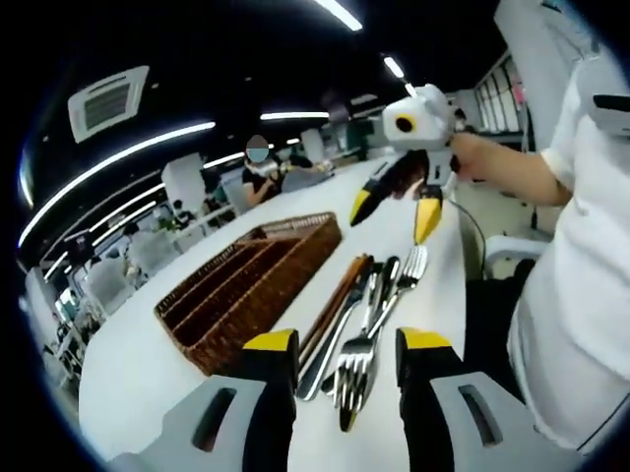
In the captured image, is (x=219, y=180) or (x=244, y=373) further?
(x=219, y=180)

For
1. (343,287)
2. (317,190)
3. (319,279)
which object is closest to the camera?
(343,287)

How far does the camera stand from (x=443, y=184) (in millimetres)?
192

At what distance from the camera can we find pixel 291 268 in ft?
0.912

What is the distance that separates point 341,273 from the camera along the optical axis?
289 millimetres

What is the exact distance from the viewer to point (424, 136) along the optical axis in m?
0.206

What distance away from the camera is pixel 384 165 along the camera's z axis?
0.860ft

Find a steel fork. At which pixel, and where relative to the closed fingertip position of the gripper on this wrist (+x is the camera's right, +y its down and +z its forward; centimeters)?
(362, 346), offset (2.2, 3.2, 2.6)

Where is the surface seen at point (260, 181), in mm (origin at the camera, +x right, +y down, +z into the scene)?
(-529, -419, 1314)

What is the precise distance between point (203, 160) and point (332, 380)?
4.417 m

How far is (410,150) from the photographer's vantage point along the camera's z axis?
24.3 cm

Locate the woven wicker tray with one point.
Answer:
[251,285]

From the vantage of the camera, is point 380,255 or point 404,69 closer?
point 380,255

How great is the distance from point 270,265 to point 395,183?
0.240 m

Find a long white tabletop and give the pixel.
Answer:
(148, 364)

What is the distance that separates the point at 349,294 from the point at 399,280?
60 millimetres

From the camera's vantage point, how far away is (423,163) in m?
0.249

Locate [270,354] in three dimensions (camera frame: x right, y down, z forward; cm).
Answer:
(-3.0, 4.9, 7.9)

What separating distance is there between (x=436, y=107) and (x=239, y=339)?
1.139 ft

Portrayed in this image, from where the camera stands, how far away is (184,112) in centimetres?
209.2
